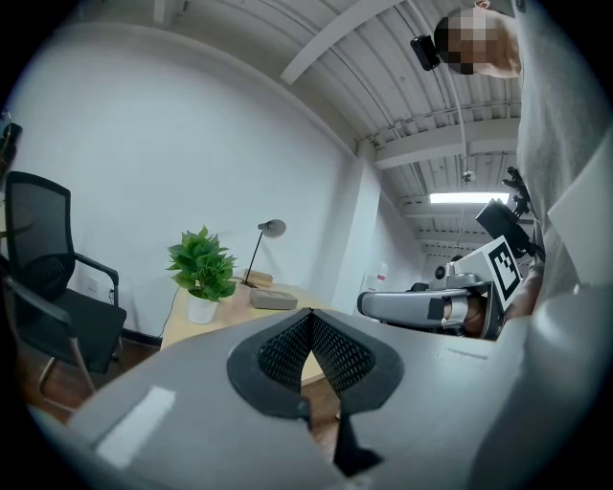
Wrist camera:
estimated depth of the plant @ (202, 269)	1 ft
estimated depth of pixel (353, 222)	5 ft
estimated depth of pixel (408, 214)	9 ft
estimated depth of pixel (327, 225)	5 ft
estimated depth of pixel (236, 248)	3 ft
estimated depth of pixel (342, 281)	4 ft
